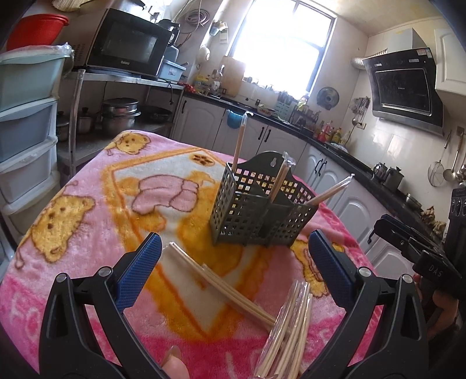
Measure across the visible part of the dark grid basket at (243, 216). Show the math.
Actual size ≈ 17.5 cm
Edge pixels: (262, 244), (266, 151)
Size in pixels = √((266 - 262)² + (244 - 151)²) = 93 px
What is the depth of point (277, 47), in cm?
172.5
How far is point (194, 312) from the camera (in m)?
0.178
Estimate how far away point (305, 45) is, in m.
1.673
